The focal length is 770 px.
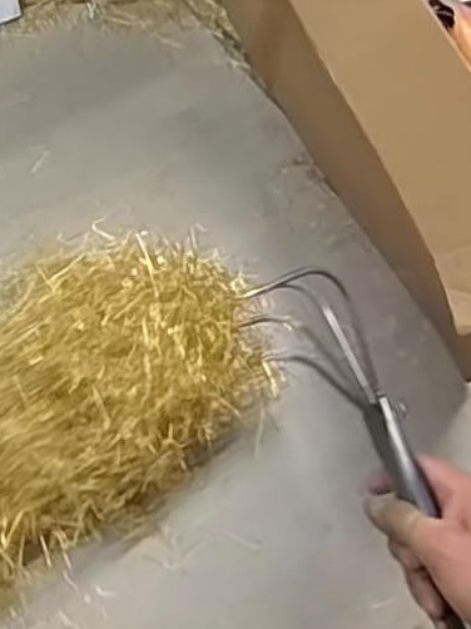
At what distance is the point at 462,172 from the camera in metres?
0.520

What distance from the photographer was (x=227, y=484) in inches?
25.42

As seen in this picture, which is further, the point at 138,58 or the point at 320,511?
the point at 138,58

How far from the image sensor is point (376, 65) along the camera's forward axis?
21.68 inches

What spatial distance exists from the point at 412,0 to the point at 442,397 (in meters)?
0.341

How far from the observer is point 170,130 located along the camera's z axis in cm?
76.3

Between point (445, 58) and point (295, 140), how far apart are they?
0.895 ft

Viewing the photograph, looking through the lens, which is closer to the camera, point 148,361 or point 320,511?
point 148,361

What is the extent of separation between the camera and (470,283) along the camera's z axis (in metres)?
0.519

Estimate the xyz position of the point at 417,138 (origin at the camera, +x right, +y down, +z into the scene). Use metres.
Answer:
(0.124, -0.122, 0.539)

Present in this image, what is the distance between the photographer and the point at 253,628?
628 mm

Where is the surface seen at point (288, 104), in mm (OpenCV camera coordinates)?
(55, -215, 781)

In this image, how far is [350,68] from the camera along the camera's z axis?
1.852 ft

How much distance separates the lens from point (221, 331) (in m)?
0.563

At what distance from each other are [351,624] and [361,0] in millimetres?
458

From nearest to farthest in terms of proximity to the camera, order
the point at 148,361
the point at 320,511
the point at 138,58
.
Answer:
the point at 148,361, the point at 320,511, the point at 138,58

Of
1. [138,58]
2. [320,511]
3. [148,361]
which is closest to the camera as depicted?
[148,361]

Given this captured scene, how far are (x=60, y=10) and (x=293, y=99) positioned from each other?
278 millimetres

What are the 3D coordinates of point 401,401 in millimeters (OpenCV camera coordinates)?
(138, 69, 711)

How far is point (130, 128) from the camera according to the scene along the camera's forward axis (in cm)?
75.6

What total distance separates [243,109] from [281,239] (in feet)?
0.492

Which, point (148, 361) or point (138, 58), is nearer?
point (148, 361)

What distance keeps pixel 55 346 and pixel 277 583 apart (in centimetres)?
25.3
